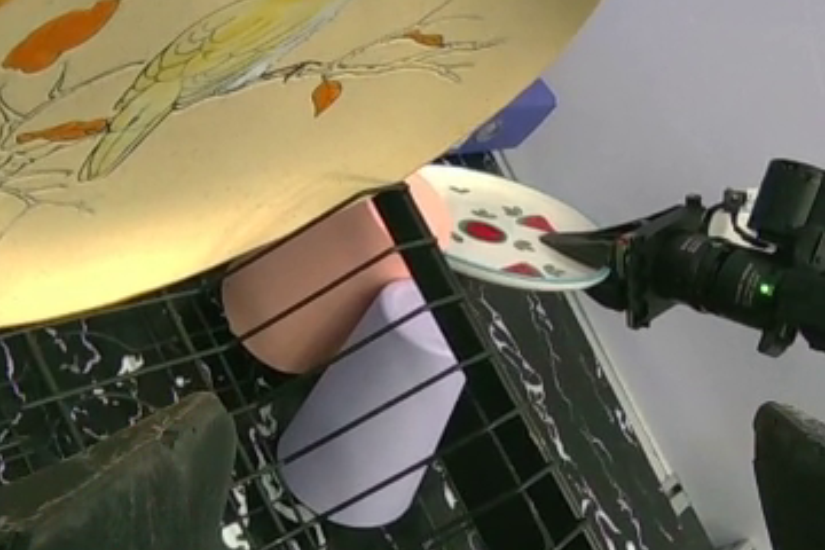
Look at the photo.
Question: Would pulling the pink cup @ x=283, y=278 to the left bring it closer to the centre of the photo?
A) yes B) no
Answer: B

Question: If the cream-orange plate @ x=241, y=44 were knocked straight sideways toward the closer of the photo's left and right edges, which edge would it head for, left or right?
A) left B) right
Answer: A

